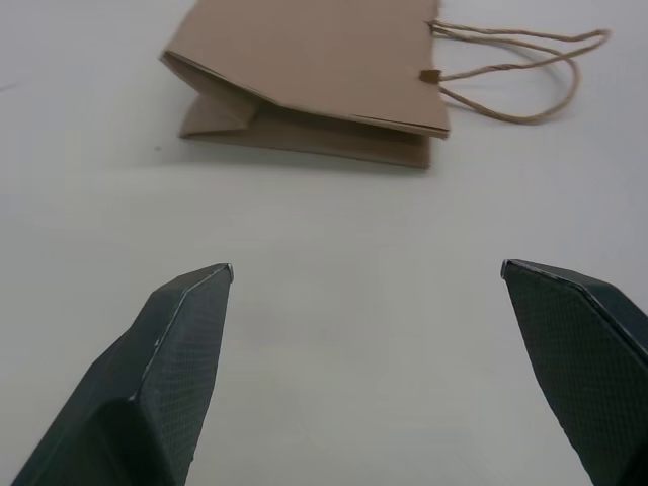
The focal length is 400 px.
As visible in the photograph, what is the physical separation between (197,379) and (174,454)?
0.046ft

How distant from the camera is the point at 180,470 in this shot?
2.51 inches

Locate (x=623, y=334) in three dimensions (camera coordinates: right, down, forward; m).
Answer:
(0.047, 0.014, 0.062)

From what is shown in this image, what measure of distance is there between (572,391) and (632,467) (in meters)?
0.015

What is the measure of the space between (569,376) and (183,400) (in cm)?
7.0

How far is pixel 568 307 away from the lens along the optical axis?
0.243 ft

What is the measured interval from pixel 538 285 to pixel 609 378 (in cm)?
2.5

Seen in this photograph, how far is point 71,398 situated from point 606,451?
0.084 meters

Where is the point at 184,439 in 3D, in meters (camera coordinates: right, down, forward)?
(-0.023, 0.032, 0.066)

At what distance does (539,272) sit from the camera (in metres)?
0.085

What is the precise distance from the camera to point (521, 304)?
0.092m

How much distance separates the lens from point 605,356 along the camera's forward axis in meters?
0.064

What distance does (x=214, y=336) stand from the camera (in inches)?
3.33

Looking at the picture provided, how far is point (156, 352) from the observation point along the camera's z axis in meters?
0.060

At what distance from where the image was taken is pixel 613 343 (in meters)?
0.063

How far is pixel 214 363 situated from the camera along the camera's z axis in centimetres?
8.4

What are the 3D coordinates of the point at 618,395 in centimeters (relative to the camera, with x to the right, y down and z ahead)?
(4.6, 2.4, 6.2)

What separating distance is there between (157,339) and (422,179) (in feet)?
0.570
